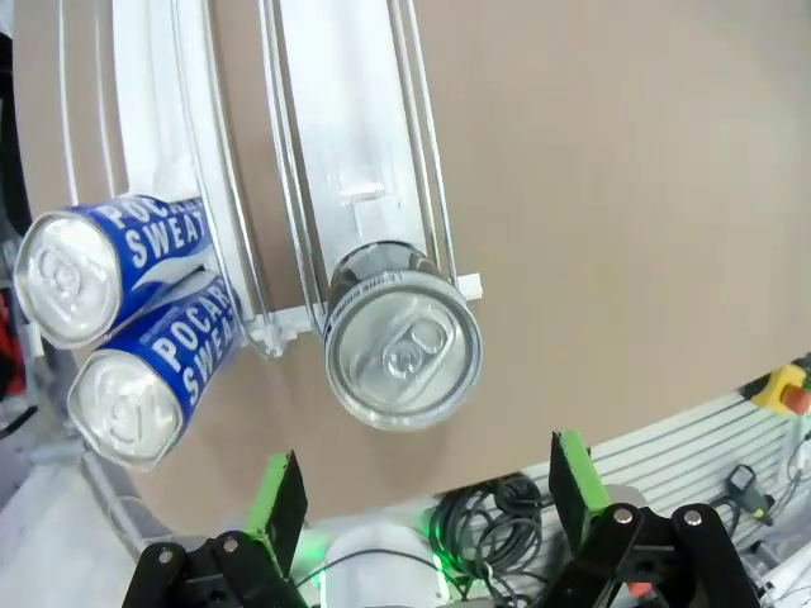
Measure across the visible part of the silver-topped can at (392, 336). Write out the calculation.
Real size: about 5.2 cm
Opposite edges: (325, 336), (479, 336)
Size in the image = 479 - 325 = 154 px
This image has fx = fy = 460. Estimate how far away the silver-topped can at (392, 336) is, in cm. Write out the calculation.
Depth = focal length * real size / size in the image = 460 * 5.2 / 154 = 15.5 cm
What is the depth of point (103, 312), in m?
0.140
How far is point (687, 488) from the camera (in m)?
0.598
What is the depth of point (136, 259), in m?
0.150
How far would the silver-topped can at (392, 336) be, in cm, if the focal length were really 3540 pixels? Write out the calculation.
Depth = focal length * real size / size in the image = 3540 * 5.2 / 154 = 119.5 cm
